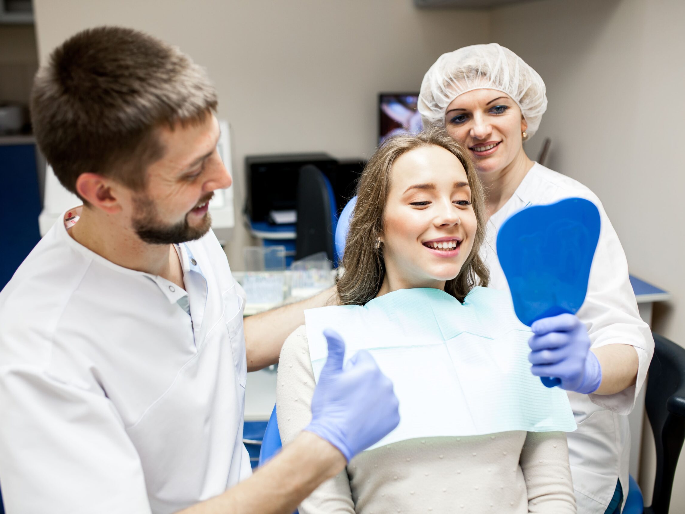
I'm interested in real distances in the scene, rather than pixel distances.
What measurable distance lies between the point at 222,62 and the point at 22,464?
311 cm

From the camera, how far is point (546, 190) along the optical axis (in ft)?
5.03

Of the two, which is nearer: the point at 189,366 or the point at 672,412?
the point at 189,366

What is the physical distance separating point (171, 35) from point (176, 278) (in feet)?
9.08

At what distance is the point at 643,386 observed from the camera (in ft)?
6.75

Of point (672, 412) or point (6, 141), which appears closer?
point (672, 412)

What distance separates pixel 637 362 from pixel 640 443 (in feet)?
3.77

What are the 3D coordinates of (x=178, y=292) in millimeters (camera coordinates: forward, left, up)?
(1073, 305, -66)

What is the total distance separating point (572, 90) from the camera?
2.73 meters

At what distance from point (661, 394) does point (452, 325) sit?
0.70 metres

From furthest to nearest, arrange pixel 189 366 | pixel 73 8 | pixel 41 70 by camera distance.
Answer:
1. pixel 73 8
2. pixel 189 366
3. pixel 41 70

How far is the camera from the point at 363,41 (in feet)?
12.1

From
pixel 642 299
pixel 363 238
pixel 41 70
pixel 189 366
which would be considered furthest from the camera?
pixel 642 299

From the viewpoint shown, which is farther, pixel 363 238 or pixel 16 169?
pixel 16 169

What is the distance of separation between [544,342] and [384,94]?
9.63 ft

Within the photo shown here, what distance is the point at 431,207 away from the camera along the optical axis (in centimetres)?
122

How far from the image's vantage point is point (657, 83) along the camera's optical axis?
2117mm

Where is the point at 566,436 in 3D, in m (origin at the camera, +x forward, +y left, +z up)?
(1.21, -0.46, -0.37)

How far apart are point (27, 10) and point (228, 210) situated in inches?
118

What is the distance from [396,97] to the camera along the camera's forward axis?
366cm

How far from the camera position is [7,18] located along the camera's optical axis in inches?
164

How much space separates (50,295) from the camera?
910 mm

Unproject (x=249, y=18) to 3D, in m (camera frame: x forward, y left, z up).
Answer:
(3.51, 0.56, 1.44)
